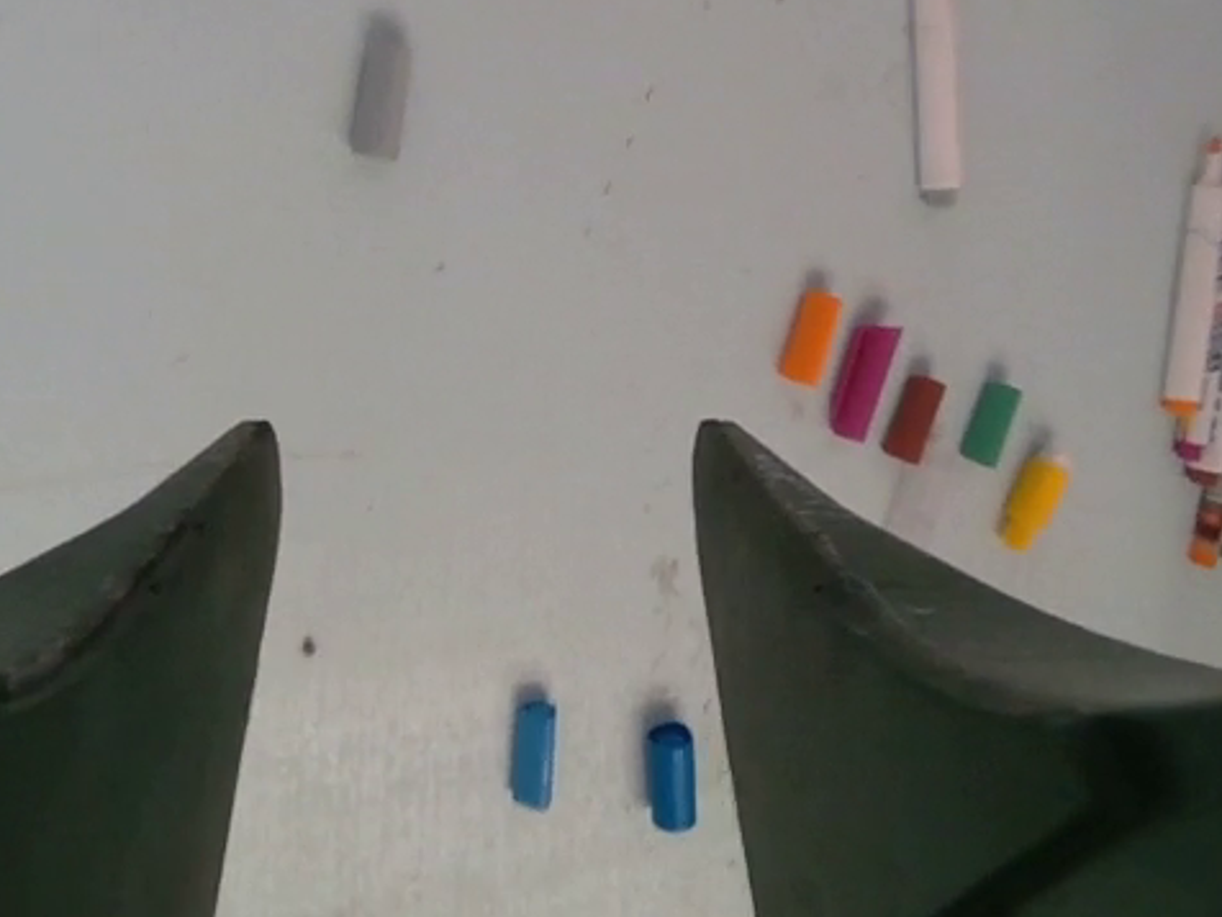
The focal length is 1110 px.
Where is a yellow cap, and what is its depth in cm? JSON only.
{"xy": [1038, 489], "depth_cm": 41.1}
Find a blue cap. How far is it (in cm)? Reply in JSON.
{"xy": [668, 738], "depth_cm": 35.7}
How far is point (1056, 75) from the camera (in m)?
0.40
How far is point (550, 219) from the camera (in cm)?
32.4
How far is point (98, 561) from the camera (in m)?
0.10
